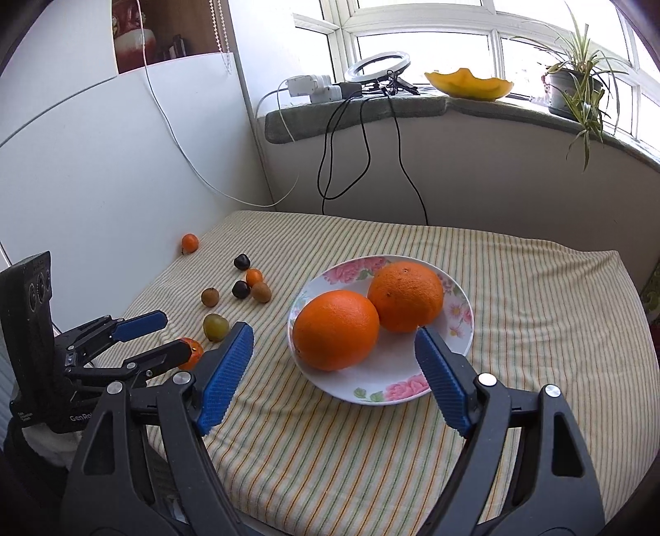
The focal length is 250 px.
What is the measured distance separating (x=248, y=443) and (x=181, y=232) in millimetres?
428

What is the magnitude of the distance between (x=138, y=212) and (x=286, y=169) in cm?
36.9

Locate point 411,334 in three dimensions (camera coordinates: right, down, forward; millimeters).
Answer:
(79, 73, 237)

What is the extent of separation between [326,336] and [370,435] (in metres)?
0.095

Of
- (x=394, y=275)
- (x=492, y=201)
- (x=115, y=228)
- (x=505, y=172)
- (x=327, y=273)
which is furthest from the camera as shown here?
(x=492, y=201)

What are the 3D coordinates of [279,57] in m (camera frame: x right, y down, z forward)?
(-0.156, -0.606, 0.565)

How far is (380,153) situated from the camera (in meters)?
0.475

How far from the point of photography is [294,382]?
0.725 ft

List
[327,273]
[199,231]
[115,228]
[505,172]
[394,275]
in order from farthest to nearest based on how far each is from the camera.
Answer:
[199,231] > [505,172] > [115,228] > [327,273] > [394,275]

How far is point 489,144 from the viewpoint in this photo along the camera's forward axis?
1.218ft

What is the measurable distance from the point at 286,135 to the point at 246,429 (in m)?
0.573

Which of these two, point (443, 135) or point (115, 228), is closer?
point (115, 228)

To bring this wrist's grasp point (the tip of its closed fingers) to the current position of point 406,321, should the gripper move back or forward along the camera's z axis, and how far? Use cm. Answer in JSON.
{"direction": "forward", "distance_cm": 8.0}

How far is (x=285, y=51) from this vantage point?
57.9 cm

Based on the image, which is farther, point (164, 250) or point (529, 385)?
point (164, 250)

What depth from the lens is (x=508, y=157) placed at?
1.198 feet

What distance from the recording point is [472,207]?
46.4 centimetres

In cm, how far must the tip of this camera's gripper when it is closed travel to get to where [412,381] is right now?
10.3

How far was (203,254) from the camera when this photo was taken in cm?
44.1

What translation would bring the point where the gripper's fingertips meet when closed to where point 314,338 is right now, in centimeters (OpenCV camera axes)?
(-1.4, 2.1, 5.2)

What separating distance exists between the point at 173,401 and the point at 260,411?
17.2 centimetres

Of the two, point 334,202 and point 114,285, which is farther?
point 334,202

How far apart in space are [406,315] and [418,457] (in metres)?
0.125

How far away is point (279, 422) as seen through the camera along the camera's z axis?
0.622 feet

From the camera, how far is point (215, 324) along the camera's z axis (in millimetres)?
267

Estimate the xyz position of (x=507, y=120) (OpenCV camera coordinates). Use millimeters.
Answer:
(320, -255, 326)

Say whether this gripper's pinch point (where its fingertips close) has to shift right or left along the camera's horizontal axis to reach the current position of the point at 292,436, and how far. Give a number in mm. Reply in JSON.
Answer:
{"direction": "left", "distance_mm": 35}
